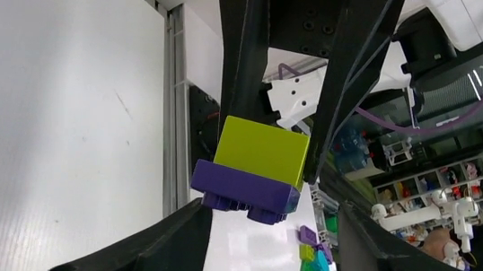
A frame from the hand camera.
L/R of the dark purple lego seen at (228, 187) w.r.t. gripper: left
